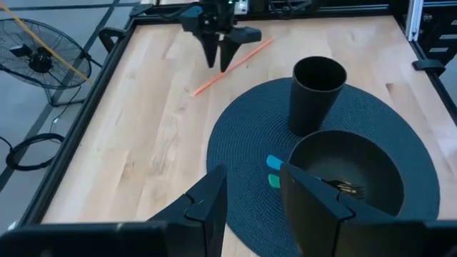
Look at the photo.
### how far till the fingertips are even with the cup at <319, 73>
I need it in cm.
28.5

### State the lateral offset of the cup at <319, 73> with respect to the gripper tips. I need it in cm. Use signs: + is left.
-13.3

